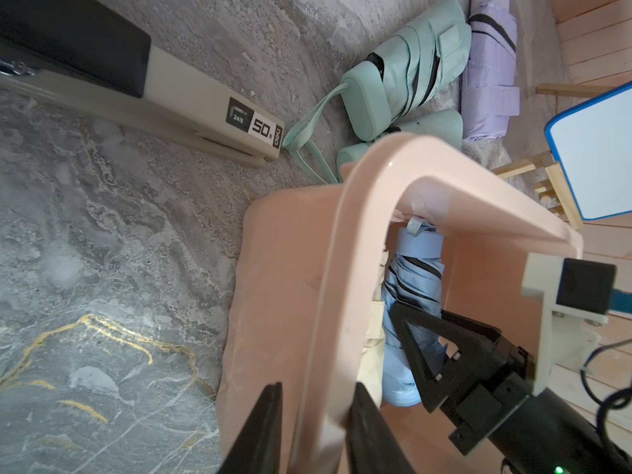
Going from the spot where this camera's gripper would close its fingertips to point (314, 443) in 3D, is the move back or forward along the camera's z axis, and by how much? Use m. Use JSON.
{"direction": "back", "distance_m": 0.019}

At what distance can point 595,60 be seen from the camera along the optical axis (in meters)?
0.561

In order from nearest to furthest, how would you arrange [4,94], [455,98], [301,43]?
[4,94] → [301,43] → [455,98]

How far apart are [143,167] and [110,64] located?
0.064 m

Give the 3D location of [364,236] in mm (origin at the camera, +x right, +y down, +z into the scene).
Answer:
(13, 0, 73)

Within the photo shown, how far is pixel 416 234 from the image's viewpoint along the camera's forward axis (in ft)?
0.751

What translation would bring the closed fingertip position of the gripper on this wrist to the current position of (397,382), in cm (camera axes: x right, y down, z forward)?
(7.3, 6.9, 14.0)

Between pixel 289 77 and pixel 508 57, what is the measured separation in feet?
0.930

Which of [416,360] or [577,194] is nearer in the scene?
[416,360]

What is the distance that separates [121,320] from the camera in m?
0.164

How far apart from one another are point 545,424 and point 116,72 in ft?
0.942

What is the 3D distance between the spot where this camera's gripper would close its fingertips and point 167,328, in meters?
0.134

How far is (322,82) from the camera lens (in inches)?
8.83

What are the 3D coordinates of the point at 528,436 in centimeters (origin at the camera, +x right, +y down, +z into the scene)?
(13.3, 11.7, 16.5)

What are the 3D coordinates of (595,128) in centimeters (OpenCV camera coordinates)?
(31.6, -11.4, 30.5)

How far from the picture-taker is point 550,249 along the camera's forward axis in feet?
0.763

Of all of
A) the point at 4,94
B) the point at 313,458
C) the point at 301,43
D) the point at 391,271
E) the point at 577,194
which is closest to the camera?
the point at 313,458

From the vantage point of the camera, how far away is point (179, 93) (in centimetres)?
12.6

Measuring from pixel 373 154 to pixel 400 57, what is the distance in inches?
7.76

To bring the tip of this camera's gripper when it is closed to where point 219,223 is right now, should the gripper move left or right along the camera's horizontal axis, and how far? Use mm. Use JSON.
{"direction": "left", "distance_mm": 69}

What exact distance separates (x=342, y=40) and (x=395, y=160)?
0.672ft

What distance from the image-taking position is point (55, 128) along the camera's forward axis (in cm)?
13.7

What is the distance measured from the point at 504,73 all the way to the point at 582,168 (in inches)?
6.68

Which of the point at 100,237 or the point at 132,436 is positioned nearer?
the point at 100,237

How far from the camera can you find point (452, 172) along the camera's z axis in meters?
0.095

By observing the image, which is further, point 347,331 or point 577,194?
point 577,194

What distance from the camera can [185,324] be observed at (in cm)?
18.7
